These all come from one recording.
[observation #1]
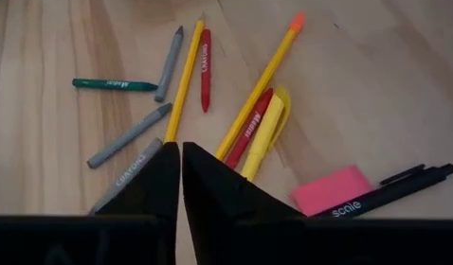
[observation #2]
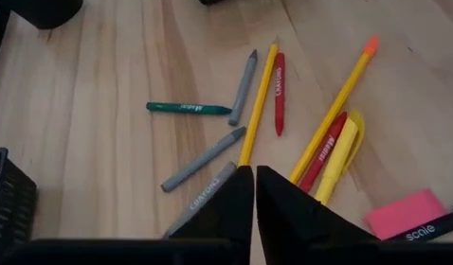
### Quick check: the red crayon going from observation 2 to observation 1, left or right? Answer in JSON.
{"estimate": "left"}

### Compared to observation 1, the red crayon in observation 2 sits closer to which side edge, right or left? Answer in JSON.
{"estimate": "right"}

